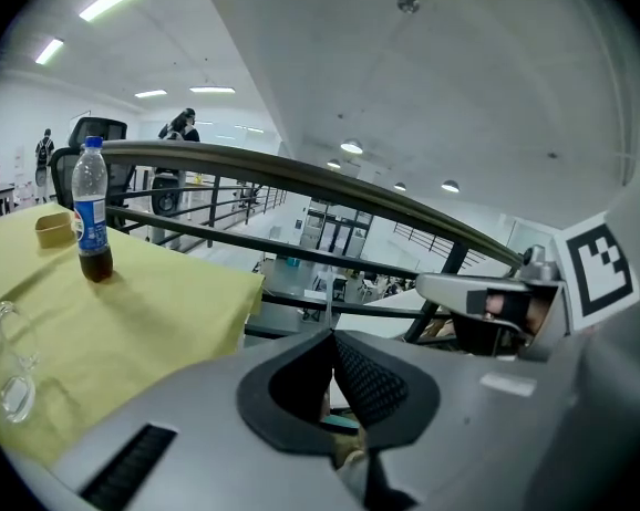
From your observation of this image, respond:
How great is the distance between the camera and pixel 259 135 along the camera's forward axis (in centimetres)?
385.1

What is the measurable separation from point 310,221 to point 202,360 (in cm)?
686.4

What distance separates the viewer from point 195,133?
110.9cm

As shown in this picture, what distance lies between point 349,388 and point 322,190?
40.0 centimetres

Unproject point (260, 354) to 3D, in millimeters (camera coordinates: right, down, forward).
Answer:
(-30, 51, 76)

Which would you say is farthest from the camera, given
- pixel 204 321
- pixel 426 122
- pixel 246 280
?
pixel 426 122

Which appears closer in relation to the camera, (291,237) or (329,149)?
(329,149)

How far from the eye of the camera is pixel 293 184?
0.39 m

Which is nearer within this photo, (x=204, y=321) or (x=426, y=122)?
(x=204, y=321)

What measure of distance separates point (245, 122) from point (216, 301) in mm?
4944

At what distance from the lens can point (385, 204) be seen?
42.2 cm

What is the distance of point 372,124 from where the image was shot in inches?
125.35

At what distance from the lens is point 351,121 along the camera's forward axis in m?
3.22

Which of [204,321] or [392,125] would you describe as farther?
[392,125]

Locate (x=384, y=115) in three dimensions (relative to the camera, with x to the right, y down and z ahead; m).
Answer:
(1.383, -3.037, 2.789)

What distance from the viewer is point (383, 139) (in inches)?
144.66

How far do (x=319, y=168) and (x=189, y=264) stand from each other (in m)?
0.38

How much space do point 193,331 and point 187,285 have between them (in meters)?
0.11

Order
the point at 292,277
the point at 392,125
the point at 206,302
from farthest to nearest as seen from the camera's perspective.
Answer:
the point at 292,277, the point at 392,125, the point at 206,302

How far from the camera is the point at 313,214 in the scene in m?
6.75

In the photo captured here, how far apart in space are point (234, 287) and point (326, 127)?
15.705 ft

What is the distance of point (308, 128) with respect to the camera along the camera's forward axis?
12.493ft

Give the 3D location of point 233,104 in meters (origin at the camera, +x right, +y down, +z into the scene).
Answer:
(-2.279, -3.829, 3.077)
